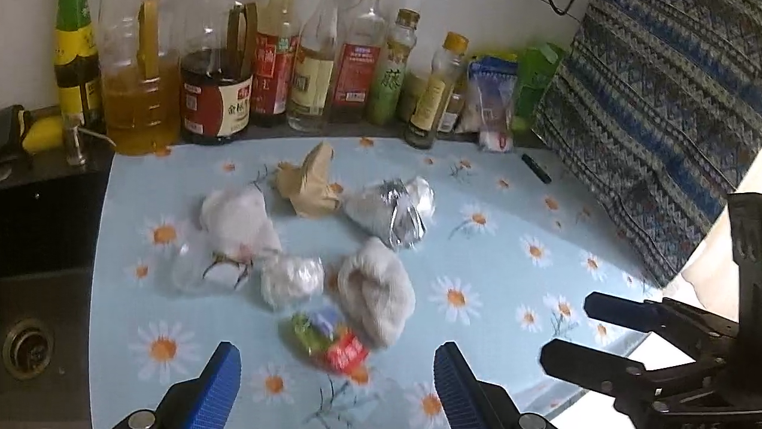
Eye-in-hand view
- To reach the foil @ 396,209 in this image, which way should the white cloth @ 376,292 go vertically?
- up
- In terms of width, is the white cloth @ 376,292 larger than 50 millimeters?
- yes
